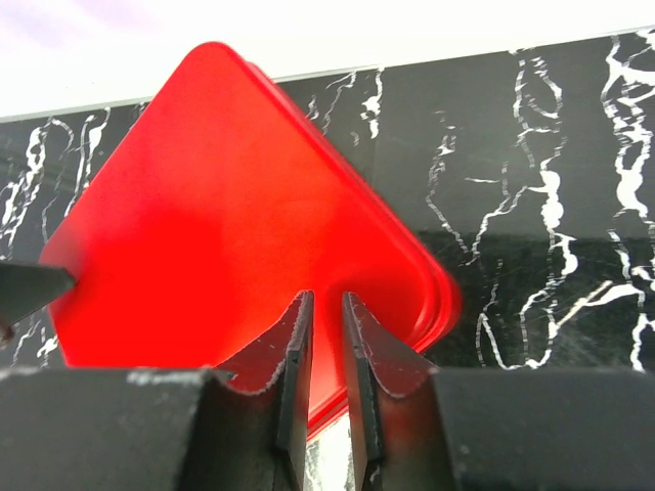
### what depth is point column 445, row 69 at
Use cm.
22.8

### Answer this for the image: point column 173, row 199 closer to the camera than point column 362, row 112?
Yes.

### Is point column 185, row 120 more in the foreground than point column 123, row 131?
Yes.

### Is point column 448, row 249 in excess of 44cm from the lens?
No.

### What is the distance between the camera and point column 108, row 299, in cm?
21.2

